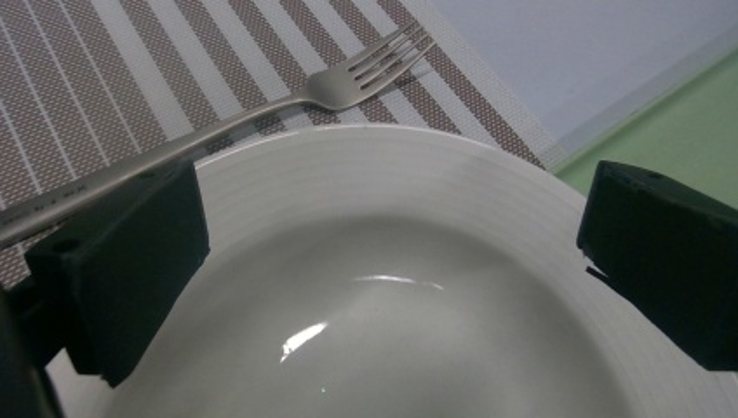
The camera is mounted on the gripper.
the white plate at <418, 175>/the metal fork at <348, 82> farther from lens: metal fork
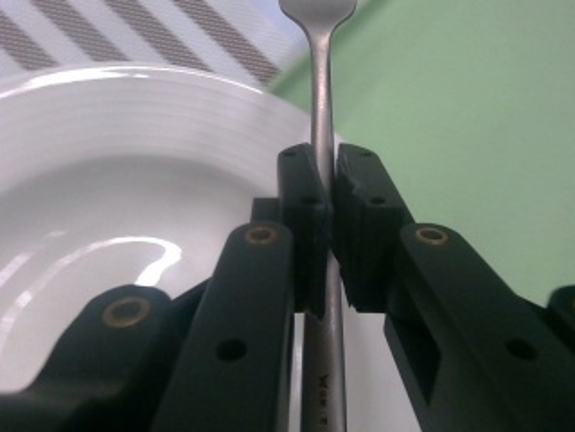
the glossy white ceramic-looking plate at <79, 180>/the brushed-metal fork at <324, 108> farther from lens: glossy white ceramic-looking plate
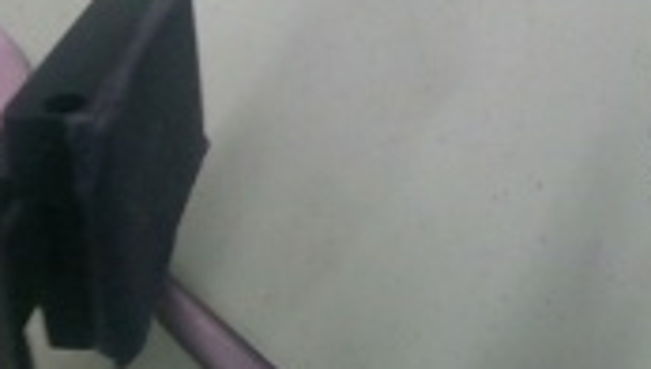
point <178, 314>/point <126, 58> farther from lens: point <178, 314>
